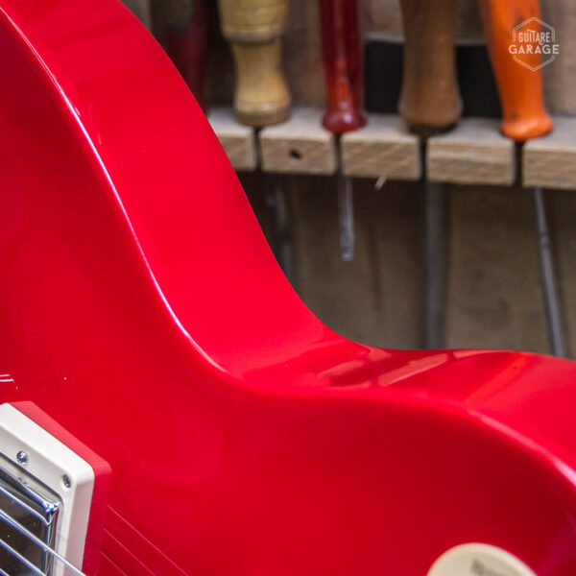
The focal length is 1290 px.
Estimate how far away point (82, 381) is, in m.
0.453
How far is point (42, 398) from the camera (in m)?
0.463
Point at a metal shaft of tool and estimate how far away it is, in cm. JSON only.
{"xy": [433, 259], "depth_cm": 69.2}
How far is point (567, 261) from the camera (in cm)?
69.8
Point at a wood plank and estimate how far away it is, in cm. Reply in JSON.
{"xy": [471, 155], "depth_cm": 60.8}
